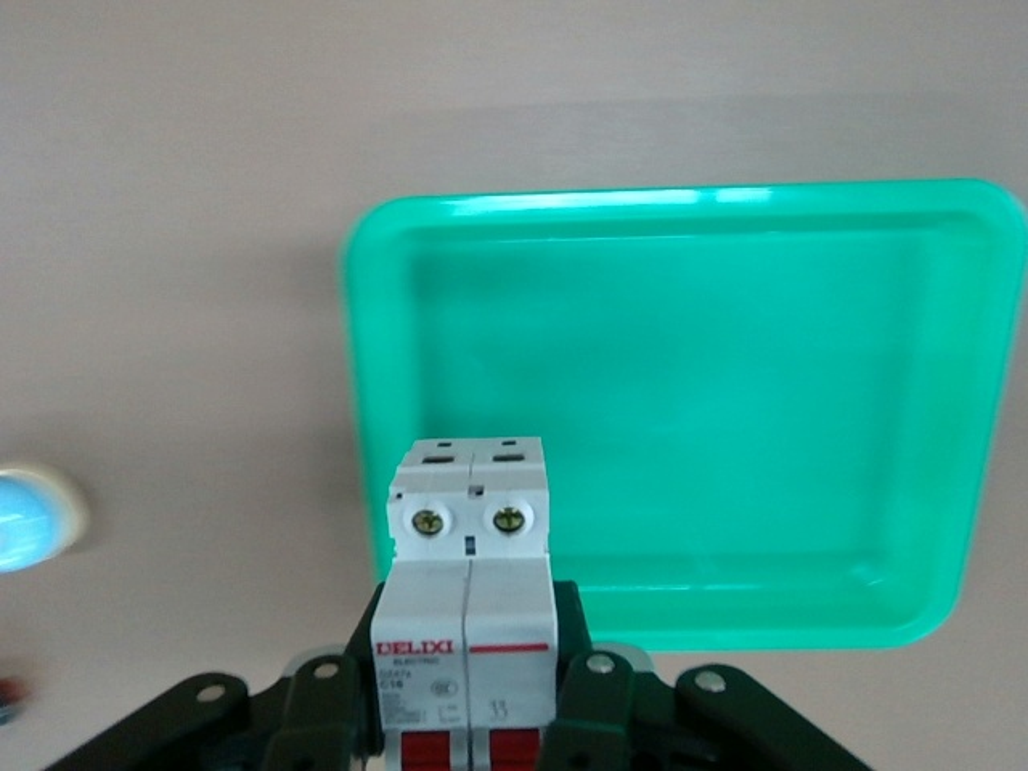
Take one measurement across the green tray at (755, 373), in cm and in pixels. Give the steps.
Physical size ~ 34.0 cm
Edge pixels: (360, 429), (996, 410)
Apparent size = sqrt((996 - 360)**2 + (429 - 410)**2) = 636 px
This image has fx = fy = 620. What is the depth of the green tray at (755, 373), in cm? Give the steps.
Distance from the camera = focal length * physical size / apparent size = 620 * 34.0 / 636 = 33.1 cm
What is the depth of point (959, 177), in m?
0.315
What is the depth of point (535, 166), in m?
0.319
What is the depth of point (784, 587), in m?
0.383
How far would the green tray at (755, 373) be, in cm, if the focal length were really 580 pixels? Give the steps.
Distance from the camera = focal length * physical size / apparent size = 580 * 34.0 / 636 = 31.0 cm
